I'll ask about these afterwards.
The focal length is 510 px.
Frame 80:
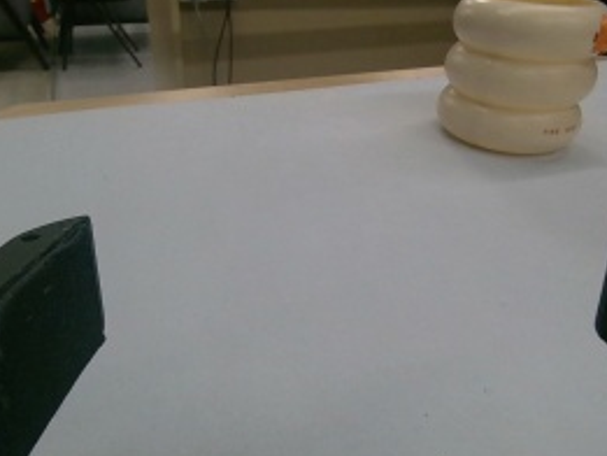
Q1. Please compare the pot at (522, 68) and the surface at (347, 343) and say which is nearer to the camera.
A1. surface at (347, 343)

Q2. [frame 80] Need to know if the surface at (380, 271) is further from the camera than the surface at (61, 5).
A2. No

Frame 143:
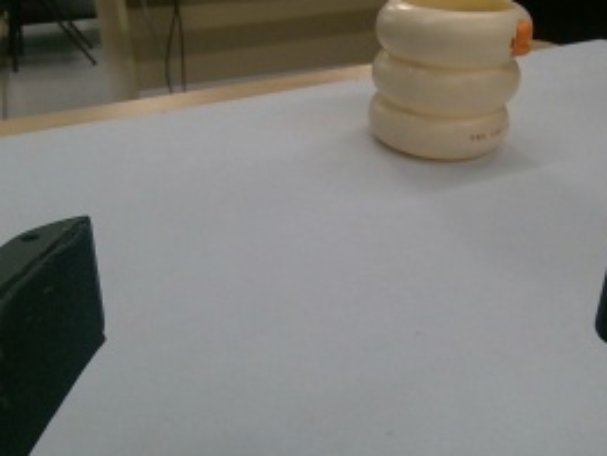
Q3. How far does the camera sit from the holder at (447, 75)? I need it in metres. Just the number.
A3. 0.327

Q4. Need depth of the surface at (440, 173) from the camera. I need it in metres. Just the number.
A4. 0.347

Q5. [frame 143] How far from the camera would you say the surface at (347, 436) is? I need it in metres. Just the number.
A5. 0.178

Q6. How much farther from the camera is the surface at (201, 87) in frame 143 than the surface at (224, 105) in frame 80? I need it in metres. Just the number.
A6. 1.159

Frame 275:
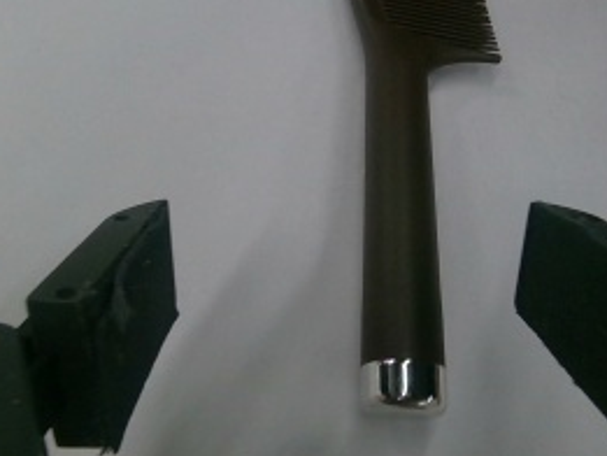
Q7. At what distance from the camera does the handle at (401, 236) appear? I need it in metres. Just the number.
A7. 0.125

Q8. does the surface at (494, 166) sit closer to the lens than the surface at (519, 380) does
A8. No

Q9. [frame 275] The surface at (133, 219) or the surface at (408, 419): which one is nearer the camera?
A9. surface at (133, 219)

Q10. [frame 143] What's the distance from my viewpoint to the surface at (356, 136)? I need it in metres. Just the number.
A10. 0.397

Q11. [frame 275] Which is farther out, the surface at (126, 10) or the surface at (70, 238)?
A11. surface at (126, 10)

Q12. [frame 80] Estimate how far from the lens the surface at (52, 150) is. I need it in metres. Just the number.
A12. 0.341

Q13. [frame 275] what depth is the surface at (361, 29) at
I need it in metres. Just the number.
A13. 0.164

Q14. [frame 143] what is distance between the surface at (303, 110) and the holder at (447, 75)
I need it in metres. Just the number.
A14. 0.151

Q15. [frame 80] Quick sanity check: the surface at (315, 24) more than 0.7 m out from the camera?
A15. Yes

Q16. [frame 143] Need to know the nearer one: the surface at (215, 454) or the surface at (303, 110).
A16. surface at (215, 454)

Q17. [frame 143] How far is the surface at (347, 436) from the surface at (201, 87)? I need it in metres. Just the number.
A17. 1.541

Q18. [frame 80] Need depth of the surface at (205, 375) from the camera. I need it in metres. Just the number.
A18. 0.181

